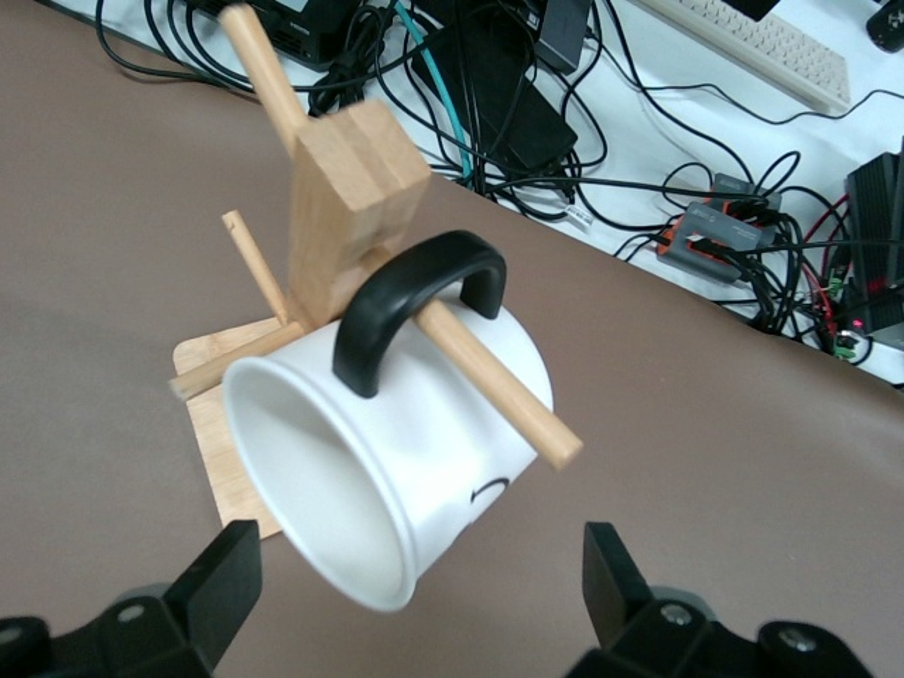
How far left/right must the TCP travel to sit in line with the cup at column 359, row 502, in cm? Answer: 2.8 cm left.
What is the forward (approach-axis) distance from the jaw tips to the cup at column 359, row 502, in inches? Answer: 2.0 in.
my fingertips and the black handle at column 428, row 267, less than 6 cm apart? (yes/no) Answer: No.
